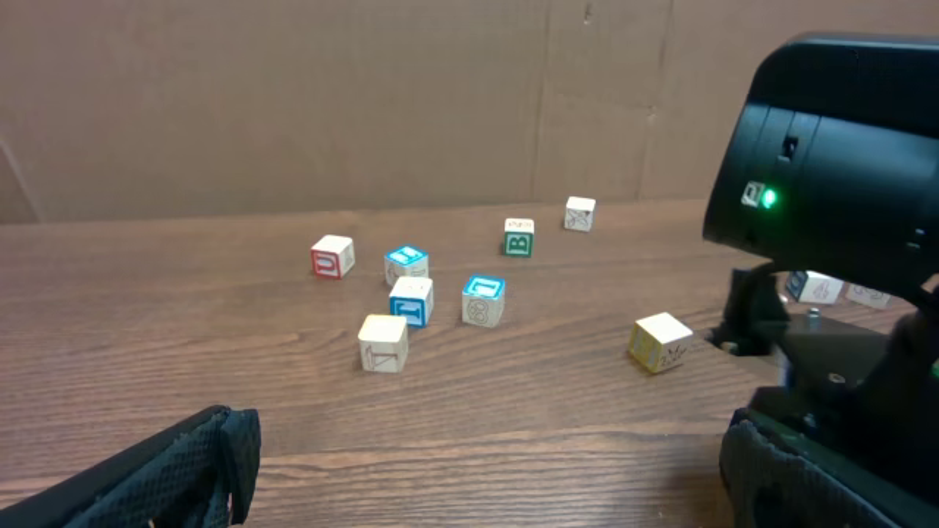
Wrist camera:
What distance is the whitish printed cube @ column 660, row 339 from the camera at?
34.1 centimetres
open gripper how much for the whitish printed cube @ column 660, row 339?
4.3 centimetres
